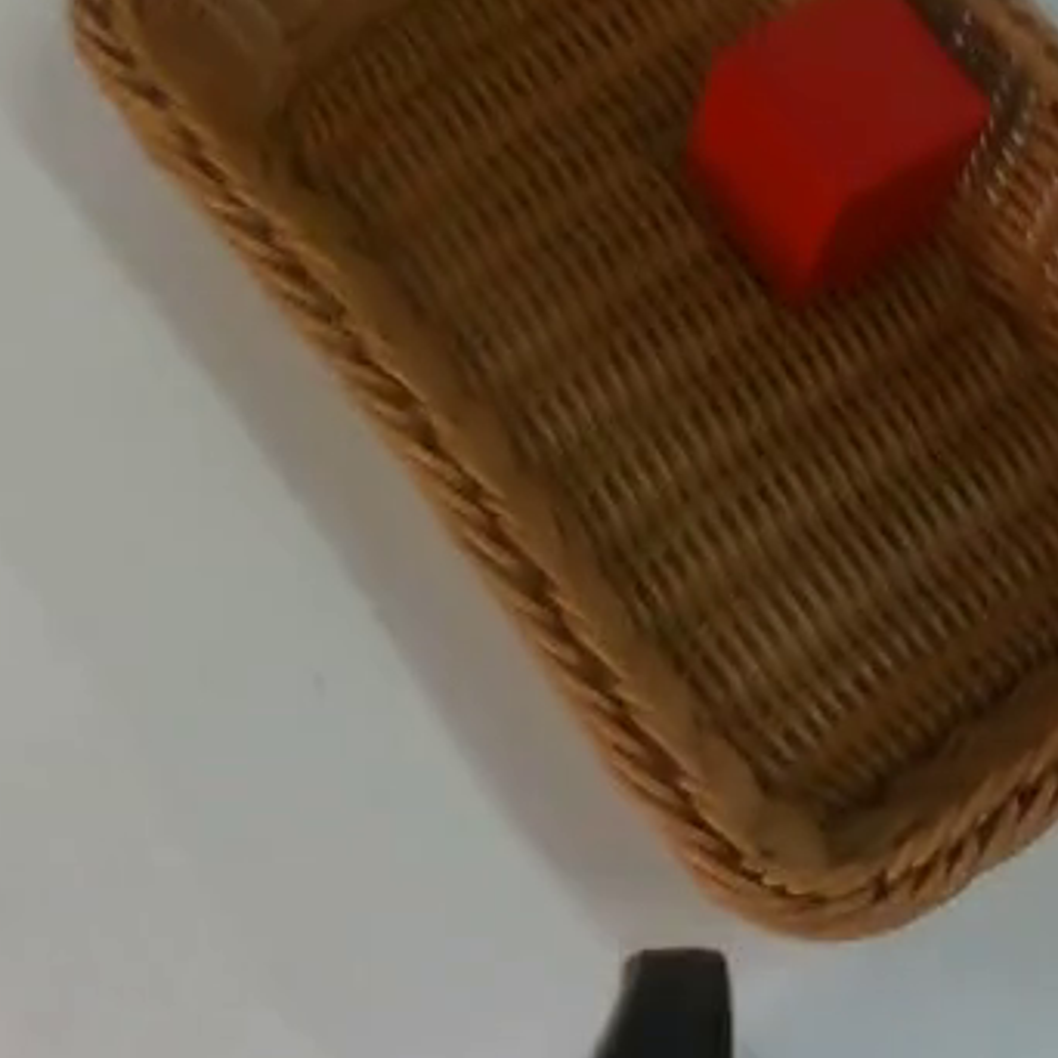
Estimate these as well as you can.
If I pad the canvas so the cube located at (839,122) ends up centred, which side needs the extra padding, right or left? Right
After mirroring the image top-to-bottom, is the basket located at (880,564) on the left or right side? Right
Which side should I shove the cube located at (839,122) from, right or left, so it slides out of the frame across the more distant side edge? Right
